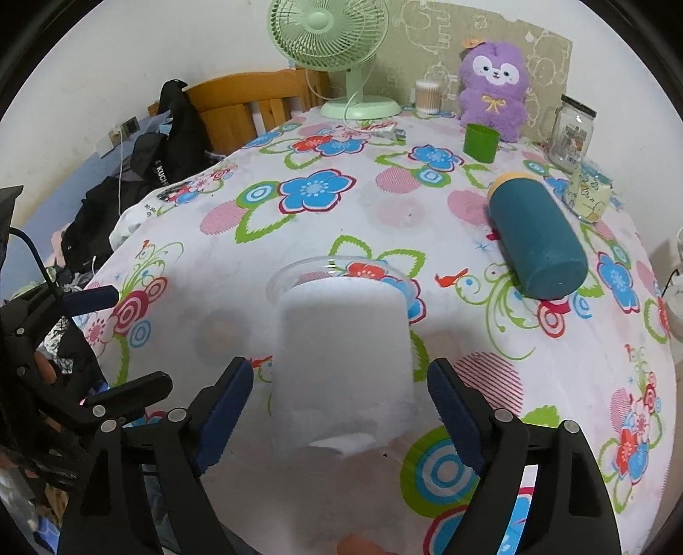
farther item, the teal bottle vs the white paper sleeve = The teal bottle
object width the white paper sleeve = 2.3in
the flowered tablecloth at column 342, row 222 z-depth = 9.3in
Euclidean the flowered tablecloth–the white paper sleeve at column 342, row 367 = 6.7in
